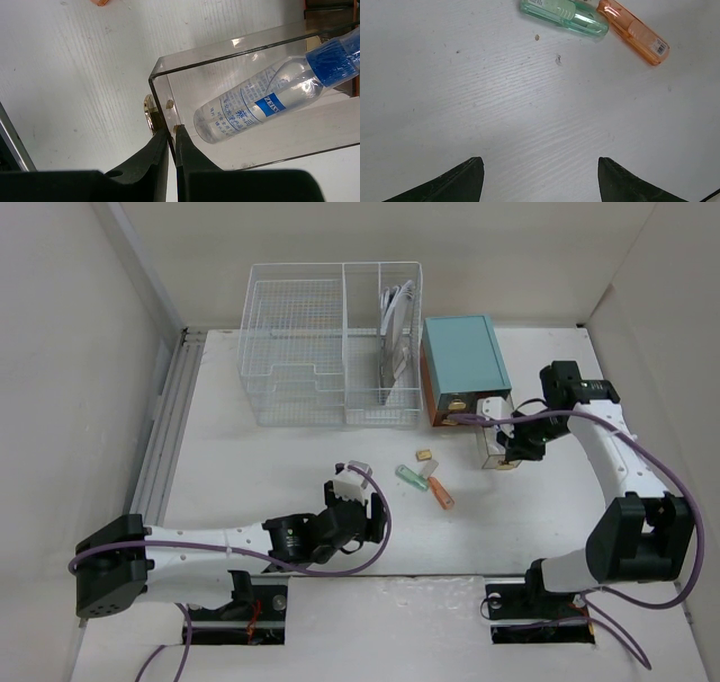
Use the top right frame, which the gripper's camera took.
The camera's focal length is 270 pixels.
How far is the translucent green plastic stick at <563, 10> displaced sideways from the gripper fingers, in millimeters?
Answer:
19 millimeters right
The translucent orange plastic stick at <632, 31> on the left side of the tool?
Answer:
no
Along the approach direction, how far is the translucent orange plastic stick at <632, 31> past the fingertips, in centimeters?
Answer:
16 centimeters
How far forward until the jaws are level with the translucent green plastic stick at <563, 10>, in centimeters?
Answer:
15 centimeters
